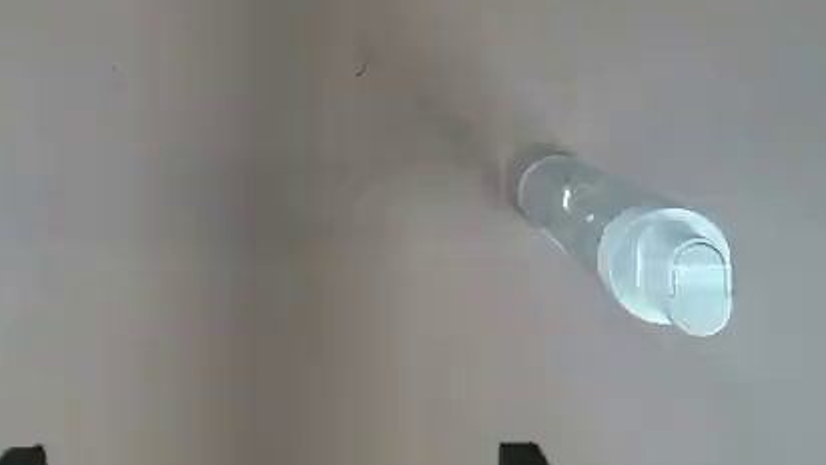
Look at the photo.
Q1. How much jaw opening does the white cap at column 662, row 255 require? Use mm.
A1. Roughly 63 mm.

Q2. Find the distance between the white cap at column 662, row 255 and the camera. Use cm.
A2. Roughly 36.8 cm.

